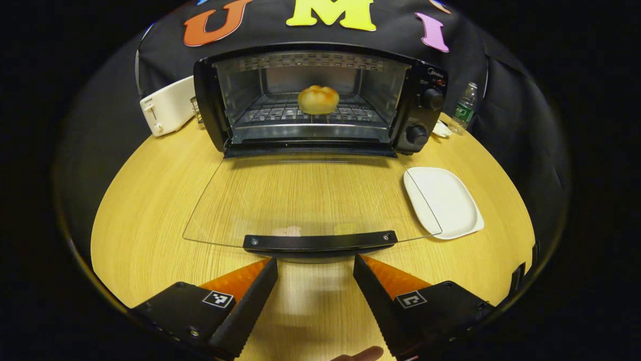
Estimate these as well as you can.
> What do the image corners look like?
Black, from the fisheye view
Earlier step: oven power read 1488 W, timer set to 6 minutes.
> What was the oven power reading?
1488 W
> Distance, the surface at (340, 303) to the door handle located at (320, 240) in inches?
2.9 in
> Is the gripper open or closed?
It's open
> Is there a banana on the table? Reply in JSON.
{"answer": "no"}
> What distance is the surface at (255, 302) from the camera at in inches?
3.0 in
